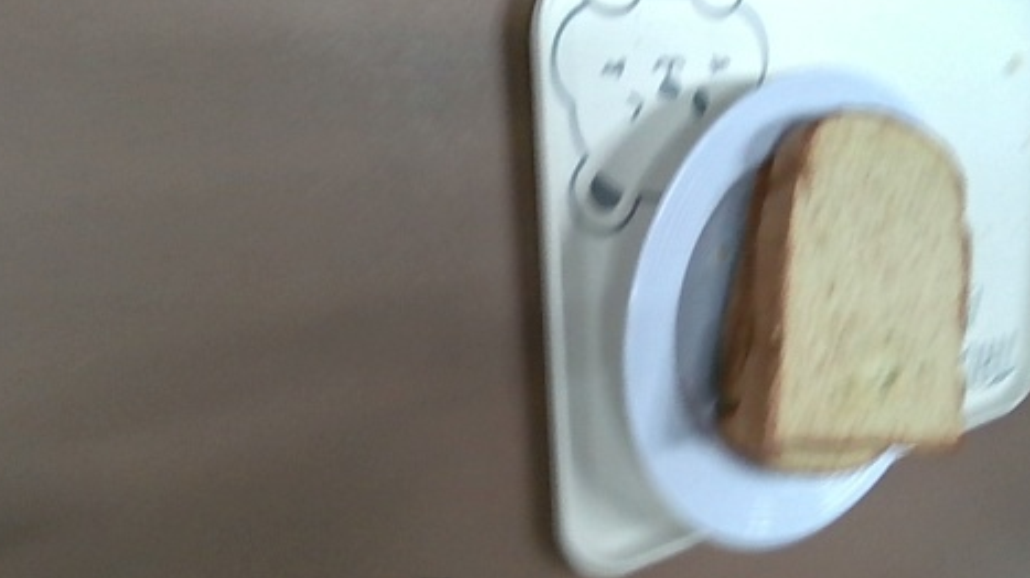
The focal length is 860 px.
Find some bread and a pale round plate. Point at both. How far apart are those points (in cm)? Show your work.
Bread: at (845, 309), depth ≈ 35.4 cm
Pale round plate: at (748, 506), depth ≈ 40.4 cm
Difference across the image ≈ 9.6 cm
Depth difference = 40.4 − 35.4 = 5.0 cm
Distance = √(difference across the image² + depth difference²) = √(9.6² + 5.0²) = 10.8 cm
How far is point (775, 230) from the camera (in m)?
0.35
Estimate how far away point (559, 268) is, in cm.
35.3
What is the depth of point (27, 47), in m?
0.24
